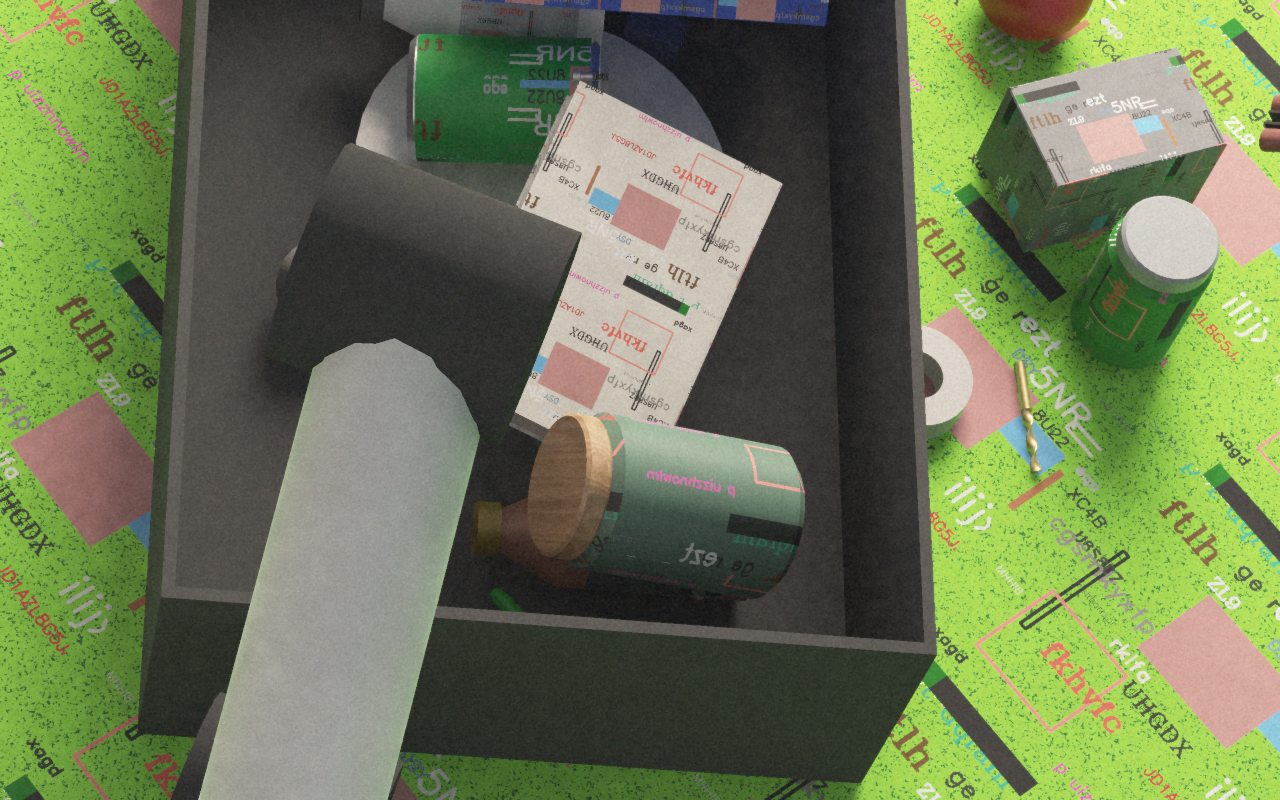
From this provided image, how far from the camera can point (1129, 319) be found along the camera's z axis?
225.7 centimetres

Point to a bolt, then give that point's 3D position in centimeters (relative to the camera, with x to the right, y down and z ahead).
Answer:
(589,76), at (-2.9, -18.5, 220.9)

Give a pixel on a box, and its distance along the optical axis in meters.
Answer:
(1098, 146), 2.290 meters

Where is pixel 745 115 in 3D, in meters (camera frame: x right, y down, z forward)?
(0.064, -0.172, 2.344)

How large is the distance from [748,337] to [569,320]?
174 mm

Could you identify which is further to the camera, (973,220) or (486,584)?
(973,220)

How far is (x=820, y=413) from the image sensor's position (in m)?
2.253

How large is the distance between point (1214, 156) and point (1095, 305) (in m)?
0.126

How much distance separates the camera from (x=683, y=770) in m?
2.129

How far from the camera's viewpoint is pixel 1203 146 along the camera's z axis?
2.304 metres

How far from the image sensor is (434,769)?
2.104 meters

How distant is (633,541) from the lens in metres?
2.029

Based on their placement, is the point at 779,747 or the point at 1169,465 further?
the point at 1169,465

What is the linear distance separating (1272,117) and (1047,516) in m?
0.366

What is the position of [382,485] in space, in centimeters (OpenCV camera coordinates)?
(-9.7, 3.2, 146.4)

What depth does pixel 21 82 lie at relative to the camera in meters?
2.265

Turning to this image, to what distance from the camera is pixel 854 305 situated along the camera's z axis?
223.5cm

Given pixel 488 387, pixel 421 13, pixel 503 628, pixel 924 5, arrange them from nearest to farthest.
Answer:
pixel 488 387
pixel 503 628
pixel 421 13
pixel 924 5

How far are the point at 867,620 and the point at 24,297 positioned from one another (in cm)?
51.2
